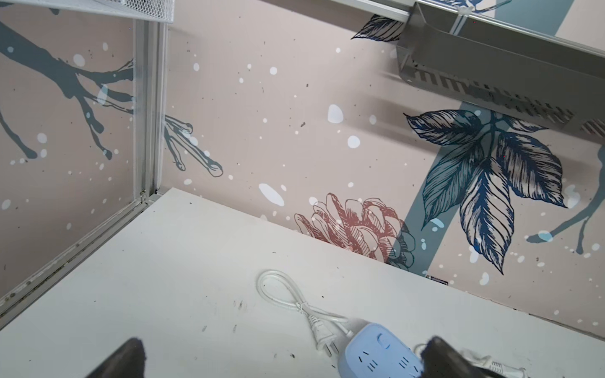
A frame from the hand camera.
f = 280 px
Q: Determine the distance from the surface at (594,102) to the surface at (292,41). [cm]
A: around 40.1 cm
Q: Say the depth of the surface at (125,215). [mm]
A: around 541 mm
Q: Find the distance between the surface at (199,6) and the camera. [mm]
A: around 477 mm
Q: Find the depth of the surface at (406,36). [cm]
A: around 39.3 cm
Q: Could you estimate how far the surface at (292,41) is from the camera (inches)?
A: around 19.3 in
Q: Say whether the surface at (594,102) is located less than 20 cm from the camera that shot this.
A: no
